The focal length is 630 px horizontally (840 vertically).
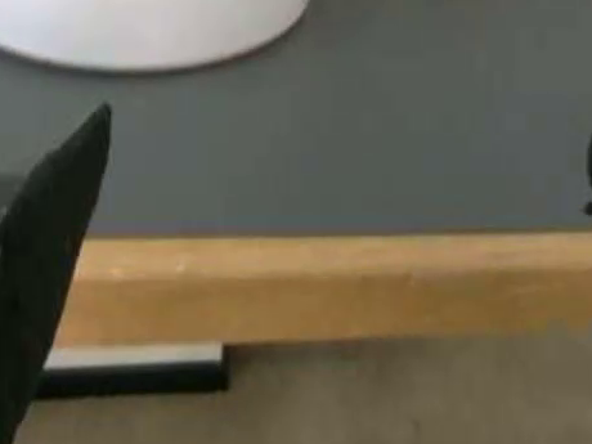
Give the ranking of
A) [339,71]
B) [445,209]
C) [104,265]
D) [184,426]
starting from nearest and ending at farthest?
[104,265] < [445,209] < [339,71] < [184,426]

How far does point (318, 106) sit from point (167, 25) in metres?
0.07

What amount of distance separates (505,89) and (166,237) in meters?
0.17

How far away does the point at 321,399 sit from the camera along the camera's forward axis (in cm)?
122.0

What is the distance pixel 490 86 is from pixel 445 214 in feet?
0.30

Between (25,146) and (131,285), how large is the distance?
2.51 inches

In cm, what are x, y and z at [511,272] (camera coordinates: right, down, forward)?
(7.0, 1.2, 20.4)

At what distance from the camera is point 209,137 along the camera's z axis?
23.2 cm

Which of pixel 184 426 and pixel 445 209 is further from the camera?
pixel 184 426

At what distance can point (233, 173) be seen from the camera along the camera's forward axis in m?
0.22

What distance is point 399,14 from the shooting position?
333mm

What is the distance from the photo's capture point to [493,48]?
1.036 feet

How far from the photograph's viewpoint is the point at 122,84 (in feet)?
0.82

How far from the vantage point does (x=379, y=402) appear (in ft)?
4.03

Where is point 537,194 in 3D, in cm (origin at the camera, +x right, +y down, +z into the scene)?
(8.9, -0.8, 23.1)

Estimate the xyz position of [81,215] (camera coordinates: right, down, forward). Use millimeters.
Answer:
(-39, -1, 115)

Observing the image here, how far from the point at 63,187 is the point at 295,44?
200 millimetres

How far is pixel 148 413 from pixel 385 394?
447 mm

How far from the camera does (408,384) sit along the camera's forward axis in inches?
49.69

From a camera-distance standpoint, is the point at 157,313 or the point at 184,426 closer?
the point at 157,313

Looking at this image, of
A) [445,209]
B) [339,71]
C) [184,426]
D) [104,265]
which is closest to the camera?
[104,265]

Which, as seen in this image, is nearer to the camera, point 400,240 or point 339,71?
point 400,240

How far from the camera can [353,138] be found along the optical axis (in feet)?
0.80
